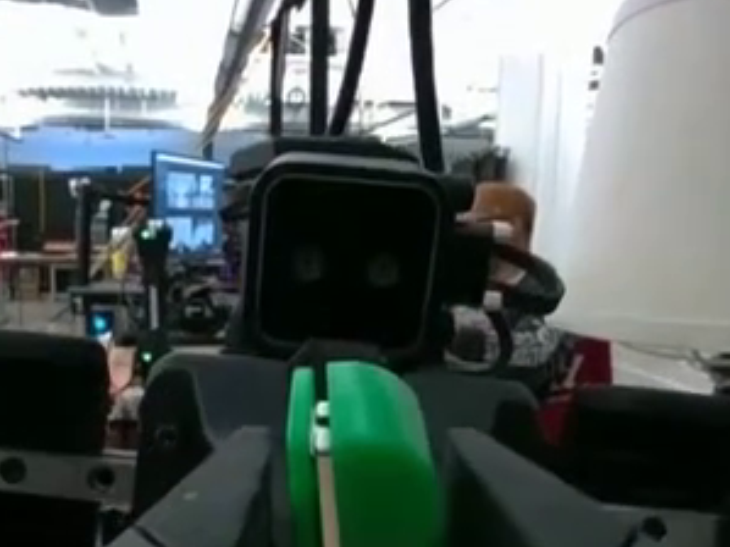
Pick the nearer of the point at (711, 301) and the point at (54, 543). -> the point at (54, 543)
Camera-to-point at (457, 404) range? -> about 15.9cm
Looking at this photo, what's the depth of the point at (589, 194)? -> about 52.8cm
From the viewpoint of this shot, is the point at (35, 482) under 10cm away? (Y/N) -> N
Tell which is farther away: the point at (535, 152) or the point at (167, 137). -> the point at (167, 137)
